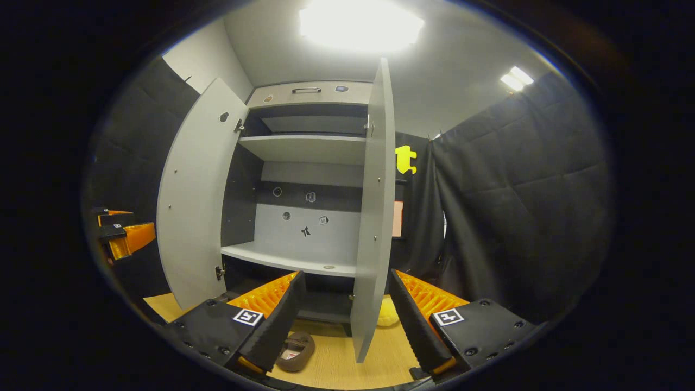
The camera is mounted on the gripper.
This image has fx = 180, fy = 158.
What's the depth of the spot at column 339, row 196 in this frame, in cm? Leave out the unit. 77.1
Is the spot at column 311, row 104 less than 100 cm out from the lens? Yes.
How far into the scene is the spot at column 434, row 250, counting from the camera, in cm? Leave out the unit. 107.7
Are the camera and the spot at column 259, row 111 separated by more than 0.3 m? Yes.
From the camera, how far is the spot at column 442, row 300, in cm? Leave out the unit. 8.1
